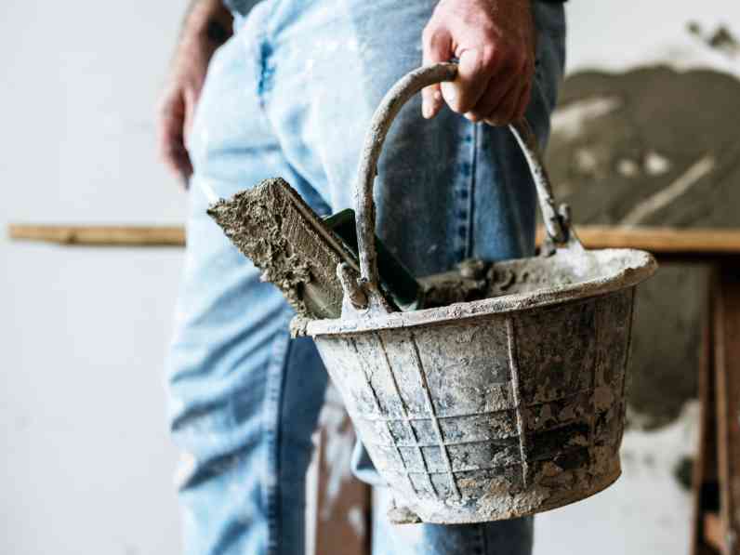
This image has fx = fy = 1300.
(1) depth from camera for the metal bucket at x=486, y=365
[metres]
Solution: 1.084 metres.
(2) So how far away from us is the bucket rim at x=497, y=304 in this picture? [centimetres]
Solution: Roughly 105.1 centimetres.
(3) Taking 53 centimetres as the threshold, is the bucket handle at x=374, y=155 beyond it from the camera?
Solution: yes
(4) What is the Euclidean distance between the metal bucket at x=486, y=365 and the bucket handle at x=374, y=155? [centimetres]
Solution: My estimate is 20.5 centimetres.
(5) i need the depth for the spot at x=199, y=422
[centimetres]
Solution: I'd say 145.6 centimetres.
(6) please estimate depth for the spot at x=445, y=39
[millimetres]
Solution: Somewhere near 1169 millimetres.
